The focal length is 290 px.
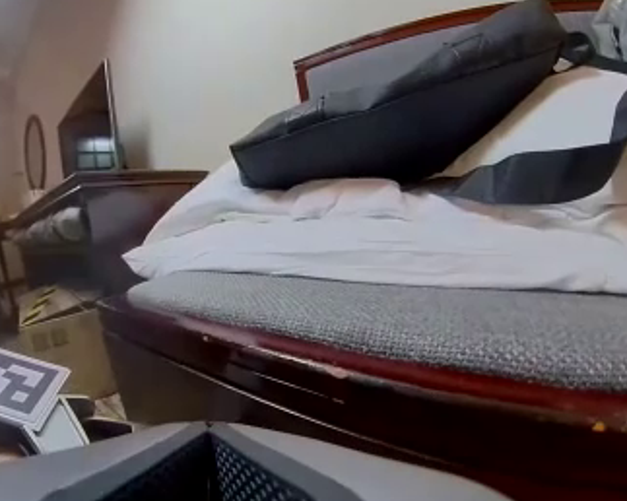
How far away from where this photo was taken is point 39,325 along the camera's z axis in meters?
0.555

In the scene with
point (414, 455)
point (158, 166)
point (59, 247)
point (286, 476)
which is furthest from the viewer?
point (158, 166)

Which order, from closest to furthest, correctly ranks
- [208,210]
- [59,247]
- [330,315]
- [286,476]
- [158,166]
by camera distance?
[286,476] → [330,315] → [208,210] → [59,247] → [158,166]

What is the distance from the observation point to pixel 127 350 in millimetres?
248

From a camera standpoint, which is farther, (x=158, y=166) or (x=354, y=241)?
(x=158, y=166)

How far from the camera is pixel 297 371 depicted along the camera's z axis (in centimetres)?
15.6

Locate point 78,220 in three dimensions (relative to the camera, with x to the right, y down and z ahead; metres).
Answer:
(-0.584, -0.091, 0.583)

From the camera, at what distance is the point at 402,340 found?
16.0 cm

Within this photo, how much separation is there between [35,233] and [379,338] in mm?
1255

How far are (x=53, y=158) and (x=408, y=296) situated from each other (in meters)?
2.587

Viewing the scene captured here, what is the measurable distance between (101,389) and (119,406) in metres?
0.094

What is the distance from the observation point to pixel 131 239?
0.721 meters

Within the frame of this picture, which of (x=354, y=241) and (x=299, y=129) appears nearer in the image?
(x=354, y=241)

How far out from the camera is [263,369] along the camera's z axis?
0.167 meters

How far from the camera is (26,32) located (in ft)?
5.232

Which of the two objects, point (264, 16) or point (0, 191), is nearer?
point (264, 16)

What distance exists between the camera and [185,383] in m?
0.206

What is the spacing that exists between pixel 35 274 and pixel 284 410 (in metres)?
1.606

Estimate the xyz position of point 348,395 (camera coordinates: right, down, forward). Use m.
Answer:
(0.021, 0.071, 0.143)

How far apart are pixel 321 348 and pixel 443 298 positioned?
0.292 ft

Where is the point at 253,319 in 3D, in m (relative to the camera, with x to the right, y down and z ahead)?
(-0.040, 0.048, 0.200)

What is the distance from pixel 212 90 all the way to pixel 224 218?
0.681 meters

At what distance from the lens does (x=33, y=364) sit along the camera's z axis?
13.3 cm
